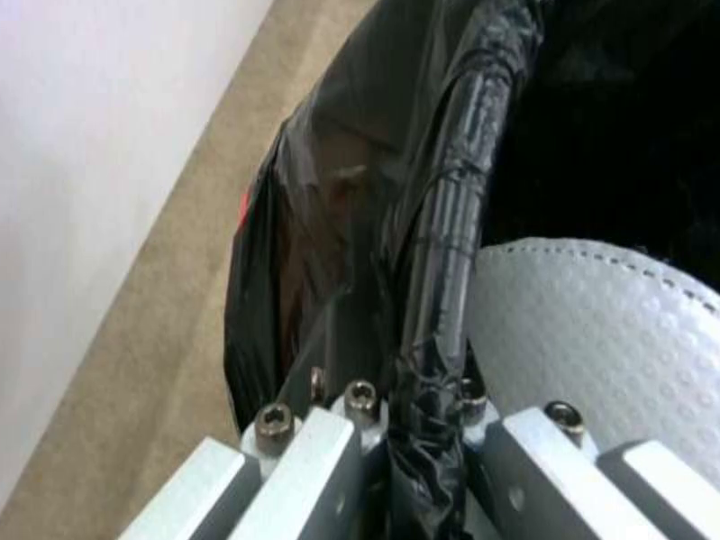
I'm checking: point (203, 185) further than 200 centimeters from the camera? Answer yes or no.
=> No.
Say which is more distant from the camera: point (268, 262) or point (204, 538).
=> Point (268, 262).
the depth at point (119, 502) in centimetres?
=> 48.4 centimeters.
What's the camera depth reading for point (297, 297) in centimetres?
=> 13.1 centimeters.
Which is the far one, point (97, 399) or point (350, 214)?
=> Point (97, 399).
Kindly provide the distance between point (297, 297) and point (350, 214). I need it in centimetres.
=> 2.4 centimeters.
